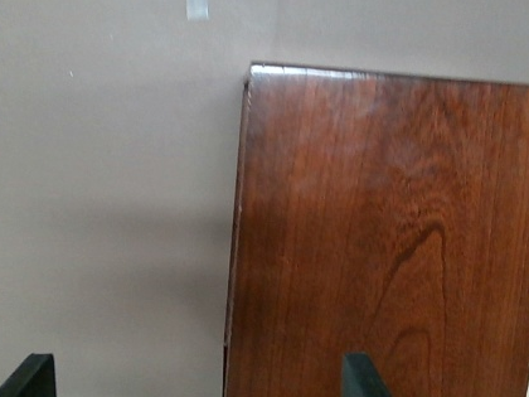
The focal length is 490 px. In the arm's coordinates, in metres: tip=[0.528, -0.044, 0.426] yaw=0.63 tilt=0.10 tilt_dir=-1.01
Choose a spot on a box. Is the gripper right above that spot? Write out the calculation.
Box: pixel (401, 266)
Going straight down, the gripper lands at: (221, 168)
Error right in the picture: about 0.147 m
Error up in the picture: about -0.051 m
Picture right, in the arm's axes = (cos(yaw), sin(yaw)) = (cos(0.63), sin(0.63)) = (0.808, 0.589)
Picture up, in the arm's axes = (-sin(yaw), cos(yaw)) = (-0.589, 0.808)
Move = error right * picture right + error up * picture up = 0.147 * (0.808, 0.589) + (-0.051) * (-0.589, 0.808) = (0.149, 0.045) m
Target = tip + move = (0.528, -0.044) + (0.149, 0.045) = (0.677, 0.001) m
Length of the move = sqrt(0.149^2 + 0.045^2) = 0.156 m
Lined up (within 0.02 m)? 0.156 >= 0.02, so no
